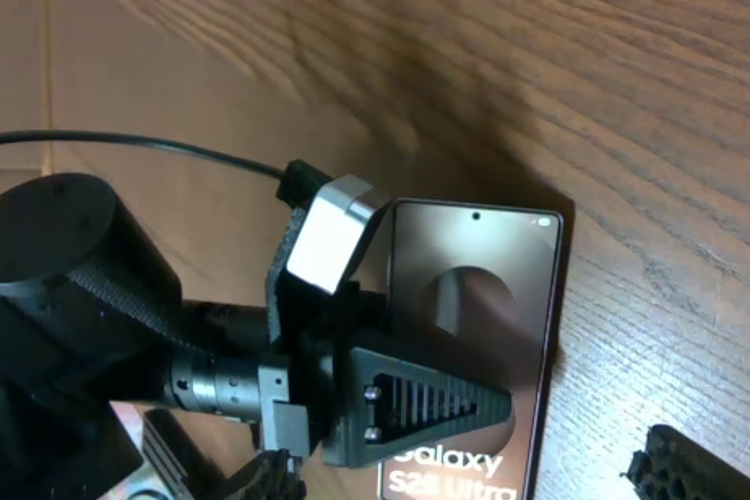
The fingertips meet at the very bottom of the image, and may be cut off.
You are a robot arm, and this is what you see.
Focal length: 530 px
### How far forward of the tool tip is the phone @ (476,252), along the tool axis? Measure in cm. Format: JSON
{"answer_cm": 15.6}

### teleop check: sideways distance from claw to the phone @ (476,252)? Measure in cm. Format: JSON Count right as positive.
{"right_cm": 1.2}

